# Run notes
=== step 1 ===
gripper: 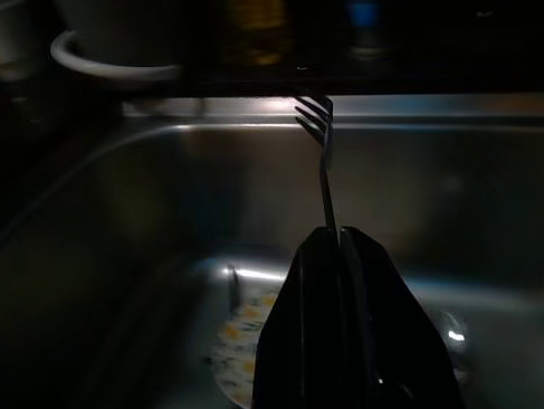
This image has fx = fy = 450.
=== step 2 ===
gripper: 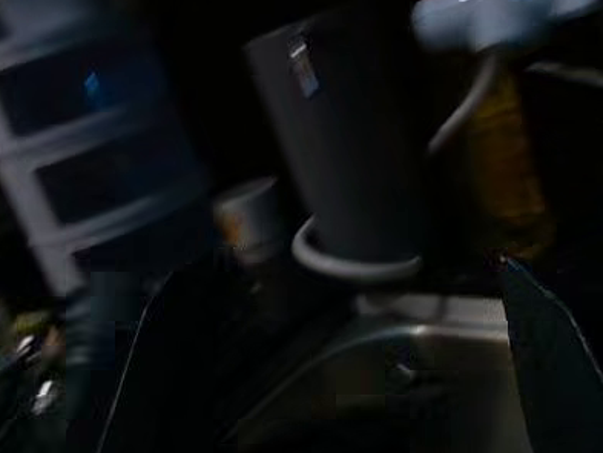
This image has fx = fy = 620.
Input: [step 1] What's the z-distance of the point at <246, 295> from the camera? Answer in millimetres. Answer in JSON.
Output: {"value_mm": 483}
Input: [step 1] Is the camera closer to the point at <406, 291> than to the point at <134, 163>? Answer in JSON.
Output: {"value": true}
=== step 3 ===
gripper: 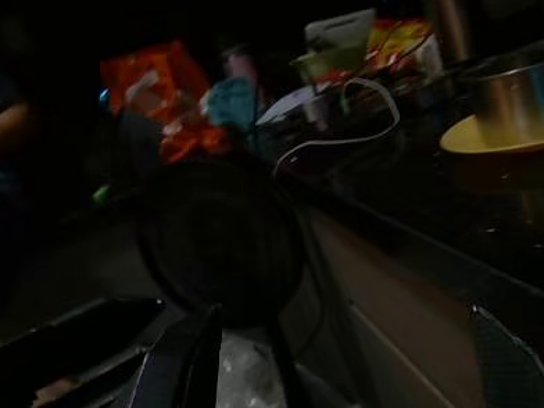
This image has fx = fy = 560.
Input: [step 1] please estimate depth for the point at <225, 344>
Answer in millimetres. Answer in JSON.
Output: {"value_mm": 425}
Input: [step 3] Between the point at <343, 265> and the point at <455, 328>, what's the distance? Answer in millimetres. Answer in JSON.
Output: {"value_mm": 302}
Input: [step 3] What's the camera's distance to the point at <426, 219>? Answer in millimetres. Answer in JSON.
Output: {"value_mm": 397}
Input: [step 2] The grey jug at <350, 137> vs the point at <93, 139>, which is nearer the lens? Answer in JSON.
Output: {"value": "grey jug at <350, 137>"}
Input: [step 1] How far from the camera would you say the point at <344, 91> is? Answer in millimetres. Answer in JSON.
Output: {"value_mm": 370}
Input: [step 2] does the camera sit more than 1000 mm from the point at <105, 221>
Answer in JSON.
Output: {"value": false}
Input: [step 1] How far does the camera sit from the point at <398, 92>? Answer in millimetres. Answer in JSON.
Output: {"value_mm": 350}
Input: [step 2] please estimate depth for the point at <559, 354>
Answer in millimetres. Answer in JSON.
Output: {"value_mm": 82}
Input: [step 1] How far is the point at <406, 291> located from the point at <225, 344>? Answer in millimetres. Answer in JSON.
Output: {"value_mm": 367}
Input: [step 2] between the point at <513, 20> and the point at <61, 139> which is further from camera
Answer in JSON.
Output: {"value": "point at <61, 139>"}
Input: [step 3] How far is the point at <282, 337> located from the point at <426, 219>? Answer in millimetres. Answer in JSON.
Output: {"value_mm": 666}
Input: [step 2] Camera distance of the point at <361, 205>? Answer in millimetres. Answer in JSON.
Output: {"value_mm": 519}
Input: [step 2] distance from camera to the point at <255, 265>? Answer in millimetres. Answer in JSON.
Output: {"value_mm": 669}
